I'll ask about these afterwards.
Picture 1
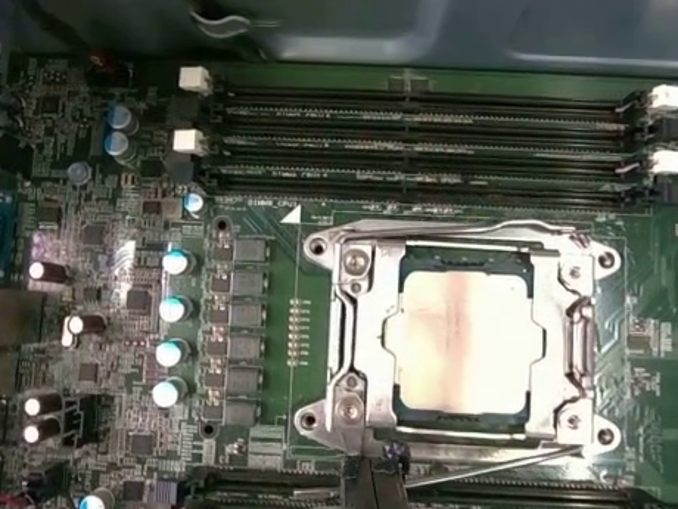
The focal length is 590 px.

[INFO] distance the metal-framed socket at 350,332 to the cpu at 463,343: 3.6 cm.
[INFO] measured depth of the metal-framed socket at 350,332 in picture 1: 18.6 cm.
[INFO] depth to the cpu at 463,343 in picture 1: 18.2 cm.
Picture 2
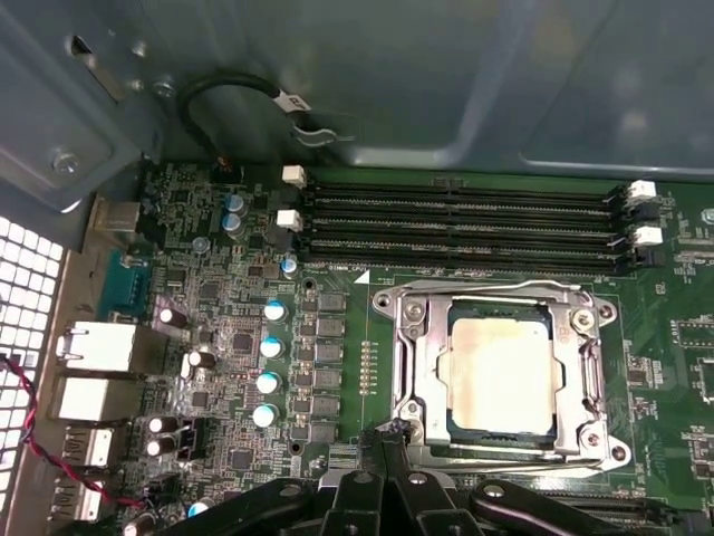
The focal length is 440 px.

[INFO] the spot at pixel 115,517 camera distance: 16.6 cm.
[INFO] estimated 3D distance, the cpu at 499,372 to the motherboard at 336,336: 6.7 cm.
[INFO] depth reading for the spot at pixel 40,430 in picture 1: 17.8 cm.
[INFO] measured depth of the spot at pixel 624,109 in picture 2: 16.0 cm.
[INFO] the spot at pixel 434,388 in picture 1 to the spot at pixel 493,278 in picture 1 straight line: 3.9 cm.
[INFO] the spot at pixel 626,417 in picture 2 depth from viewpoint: 17.7 cm.
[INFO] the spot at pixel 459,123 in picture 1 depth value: 19.5 cm.
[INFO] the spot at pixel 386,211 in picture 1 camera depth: 19.4 cm.
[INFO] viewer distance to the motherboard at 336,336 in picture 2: 18.3 cm.
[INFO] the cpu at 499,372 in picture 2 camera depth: 17.4 cm.
